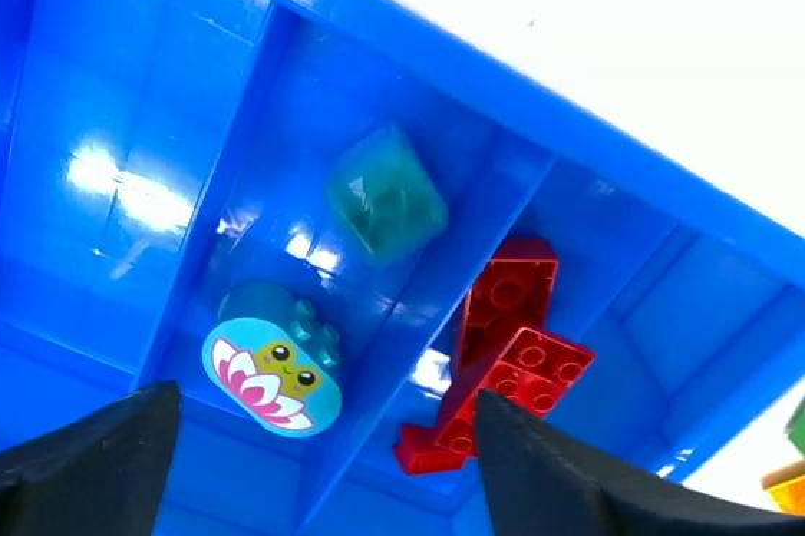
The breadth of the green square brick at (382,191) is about 31 millimeters.
